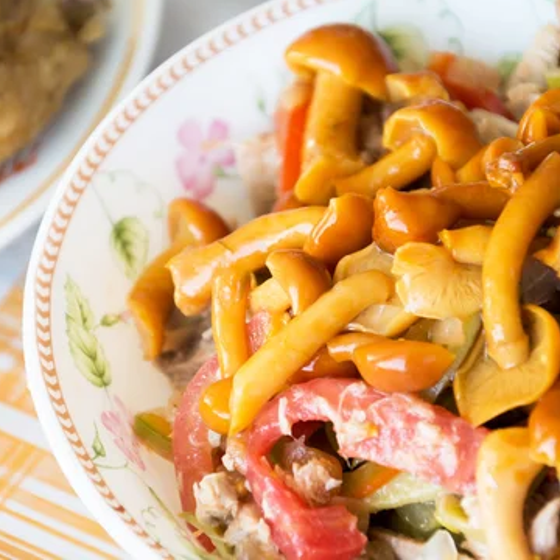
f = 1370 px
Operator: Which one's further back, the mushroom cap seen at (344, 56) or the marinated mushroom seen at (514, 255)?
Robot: The mushroom cap.
